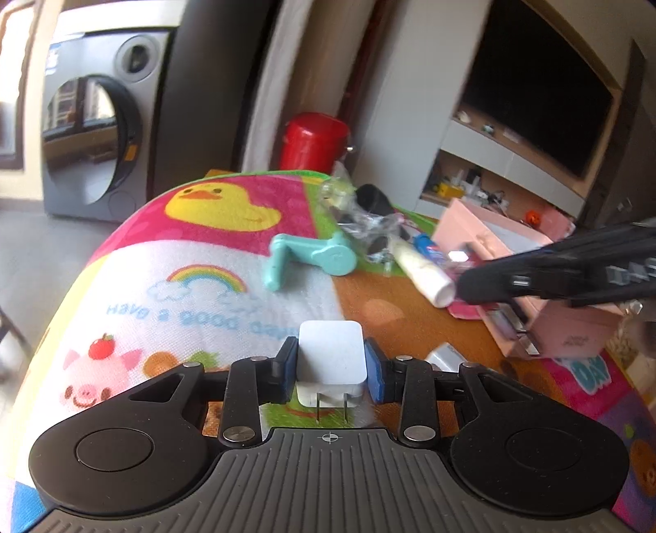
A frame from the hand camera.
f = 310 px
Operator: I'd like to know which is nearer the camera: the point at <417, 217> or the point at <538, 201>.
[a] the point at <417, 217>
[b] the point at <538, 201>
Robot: a
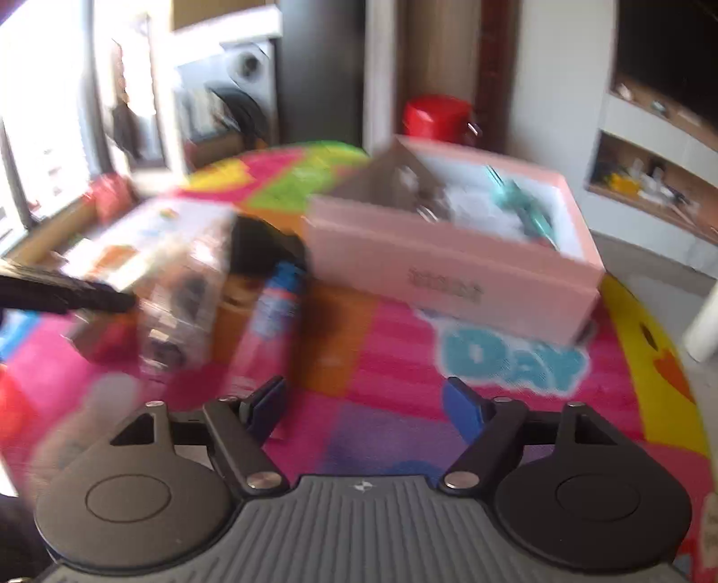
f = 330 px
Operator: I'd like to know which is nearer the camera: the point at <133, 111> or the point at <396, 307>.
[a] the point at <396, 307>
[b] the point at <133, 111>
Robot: a
